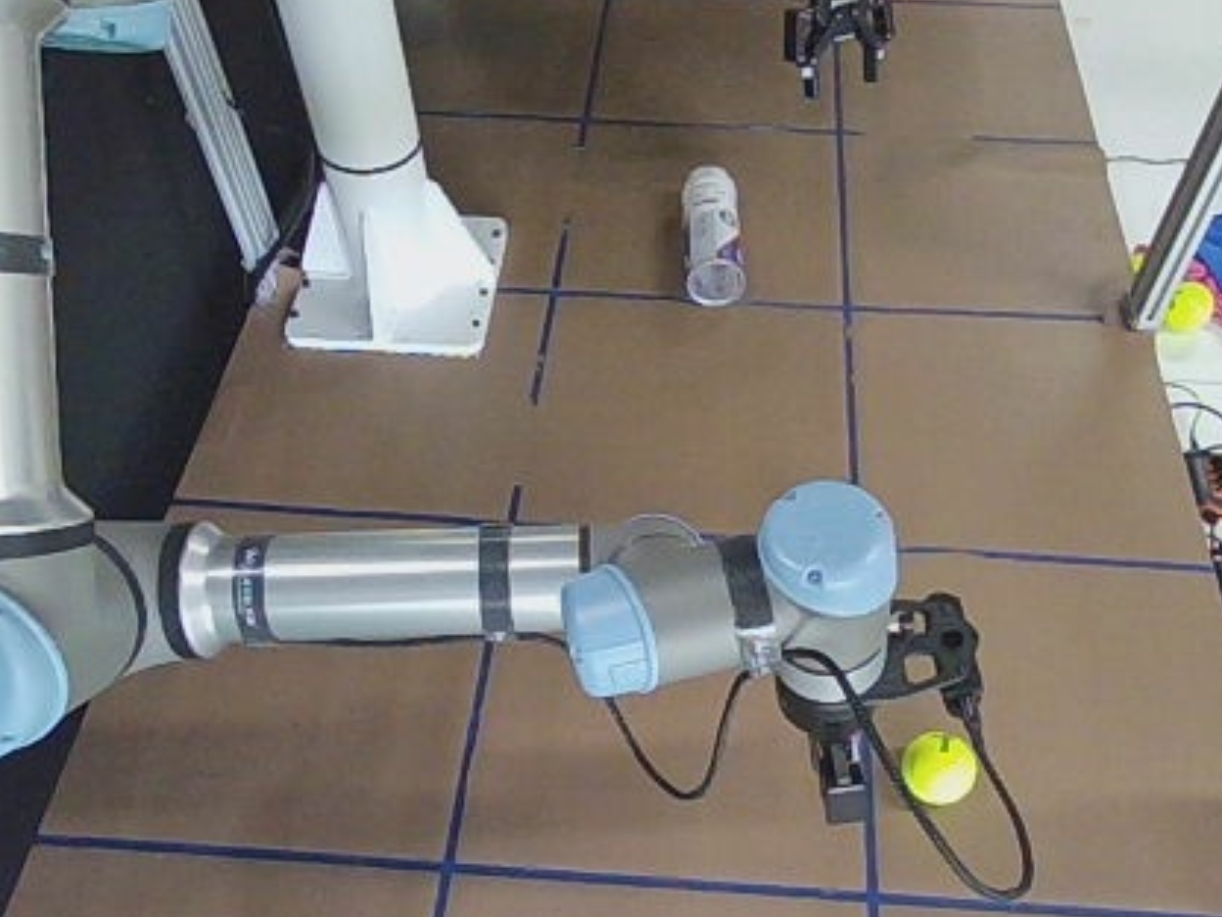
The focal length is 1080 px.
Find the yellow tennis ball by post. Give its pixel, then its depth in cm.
(1191, 304), 154.5 cm
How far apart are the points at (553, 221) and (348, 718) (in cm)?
81.2
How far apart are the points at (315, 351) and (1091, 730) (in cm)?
103.5
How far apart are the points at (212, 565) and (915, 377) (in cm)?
95.0
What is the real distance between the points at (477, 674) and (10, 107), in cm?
69.7
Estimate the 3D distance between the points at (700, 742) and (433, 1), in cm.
149.0
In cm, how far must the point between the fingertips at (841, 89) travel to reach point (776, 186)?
26.4
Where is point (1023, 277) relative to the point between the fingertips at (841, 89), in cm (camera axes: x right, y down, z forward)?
27.7, 19.7, 14.3
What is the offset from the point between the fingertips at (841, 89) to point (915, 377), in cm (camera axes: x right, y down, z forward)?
10.0, 35.4, 3.5
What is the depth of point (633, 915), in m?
1.00
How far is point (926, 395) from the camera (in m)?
1.37
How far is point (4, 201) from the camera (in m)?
0.56
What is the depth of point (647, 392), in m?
1.37
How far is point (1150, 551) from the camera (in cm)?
123.0
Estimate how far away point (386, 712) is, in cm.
111.5
